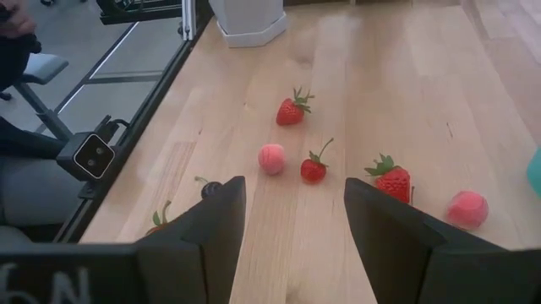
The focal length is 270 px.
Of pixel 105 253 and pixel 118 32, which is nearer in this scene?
pixel 105 253

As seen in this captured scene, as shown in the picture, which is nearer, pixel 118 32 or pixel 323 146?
pixel 323 146

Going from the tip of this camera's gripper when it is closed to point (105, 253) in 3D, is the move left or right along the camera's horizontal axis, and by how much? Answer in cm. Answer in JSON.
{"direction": "left", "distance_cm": 3.2}

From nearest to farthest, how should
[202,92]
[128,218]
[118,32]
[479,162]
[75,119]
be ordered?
[479,162]
[128,218]
[202,92]
[75,119]
[118,32]

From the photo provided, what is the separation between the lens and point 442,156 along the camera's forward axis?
0.944 ft

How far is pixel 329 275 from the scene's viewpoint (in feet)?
0.768

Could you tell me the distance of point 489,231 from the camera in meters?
0.234

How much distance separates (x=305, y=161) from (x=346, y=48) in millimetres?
245

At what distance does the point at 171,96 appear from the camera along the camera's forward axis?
0.443 metres

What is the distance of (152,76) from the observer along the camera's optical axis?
214.6cm

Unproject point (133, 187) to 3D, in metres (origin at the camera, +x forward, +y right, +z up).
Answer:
(0.335, -0.167, -0.045)

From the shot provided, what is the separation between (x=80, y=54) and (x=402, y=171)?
3.290 metres

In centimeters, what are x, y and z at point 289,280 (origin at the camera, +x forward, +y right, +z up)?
(23.7, 1.7, -11.2)

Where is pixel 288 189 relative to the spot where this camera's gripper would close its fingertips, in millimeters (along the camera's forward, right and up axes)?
(187, 9, -23)

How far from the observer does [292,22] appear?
1.723ft

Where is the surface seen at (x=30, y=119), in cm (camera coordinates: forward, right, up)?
(199.4, -176.3, 23.6)

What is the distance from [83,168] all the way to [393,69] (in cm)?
42.4

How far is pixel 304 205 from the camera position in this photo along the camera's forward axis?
0.281 metres

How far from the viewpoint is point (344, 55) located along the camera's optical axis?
43.0 cm

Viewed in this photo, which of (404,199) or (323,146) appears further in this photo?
(323,146)

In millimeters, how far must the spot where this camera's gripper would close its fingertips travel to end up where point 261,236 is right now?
172

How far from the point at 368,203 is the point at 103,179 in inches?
13.69

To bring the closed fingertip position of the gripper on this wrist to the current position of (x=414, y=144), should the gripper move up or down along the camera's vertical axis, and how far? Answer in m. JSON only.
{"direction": "up", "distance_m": 0.026}

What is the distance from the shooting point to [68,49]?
9.251 feet

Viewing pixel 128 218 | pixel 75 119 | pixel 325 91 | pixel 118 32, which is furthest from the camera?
pixel 118 32

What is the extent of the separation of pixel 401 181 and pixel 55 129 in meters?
1.106

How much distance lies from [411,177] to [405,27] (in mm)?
298
